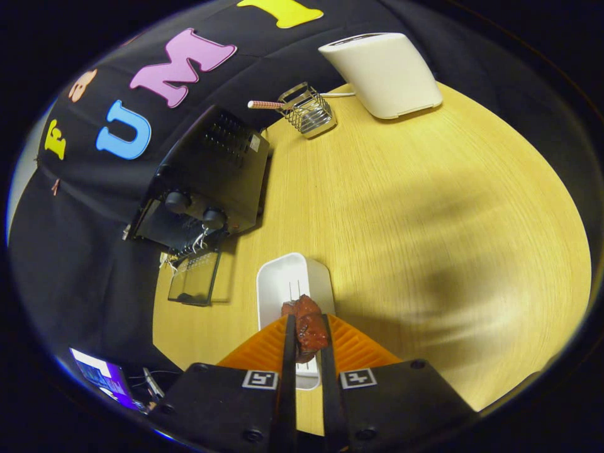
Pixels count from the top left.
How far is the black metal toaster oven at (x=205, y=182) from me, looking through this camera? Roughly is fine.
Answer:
About 11 inches.
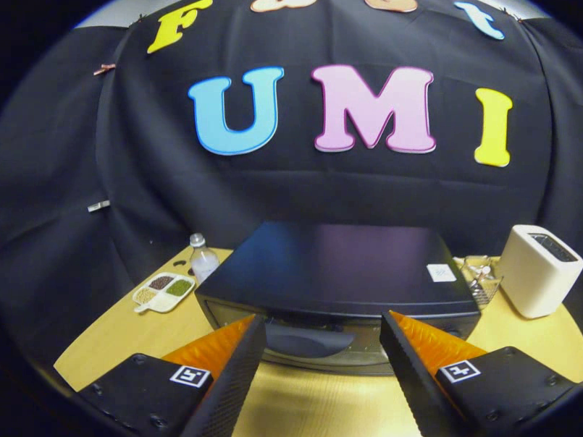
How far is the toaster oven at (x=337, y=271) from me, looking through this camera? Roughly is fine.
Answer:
About 11 inches.
